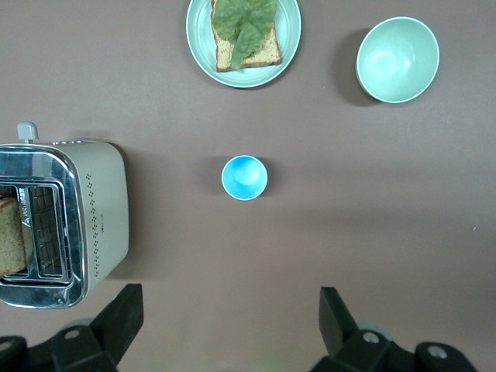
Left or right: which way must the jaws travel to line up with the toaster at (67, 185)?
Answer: It's left for the toaster at (67, 185).
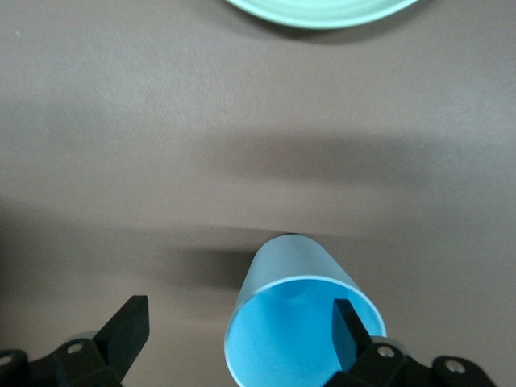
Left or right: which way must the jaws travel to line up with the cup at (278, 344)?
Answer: It's right for the cup at (278, 344).
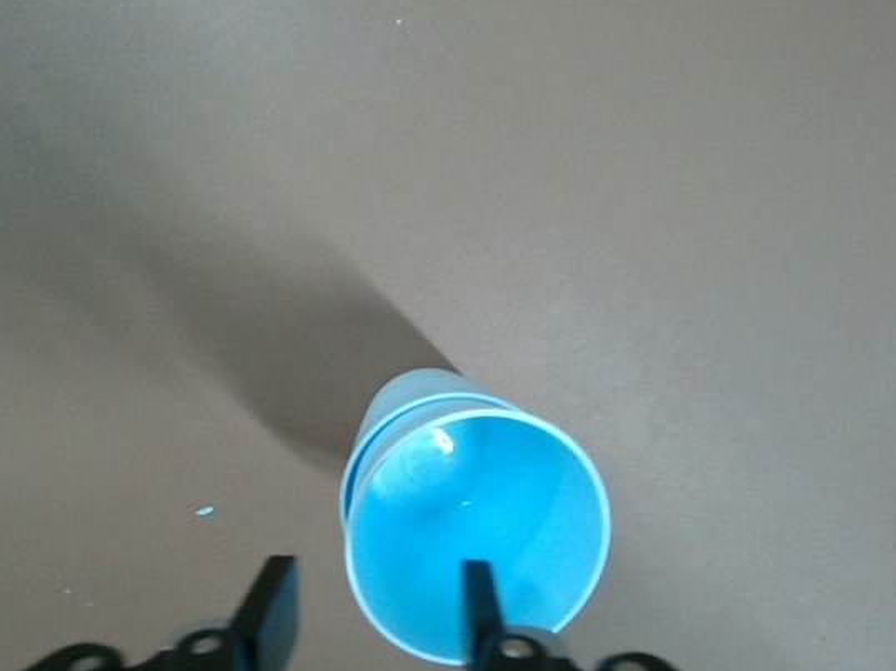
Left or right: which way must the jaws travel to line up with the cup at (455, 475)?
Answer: It's right for the cup at (455, 475).
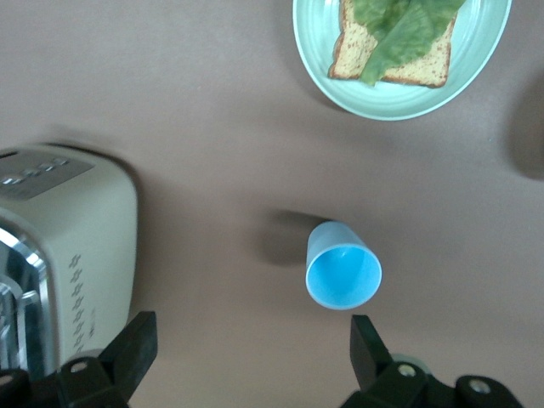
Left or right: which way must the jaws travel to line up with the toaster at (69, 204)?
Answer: It's left for the toaster at (69, 204).
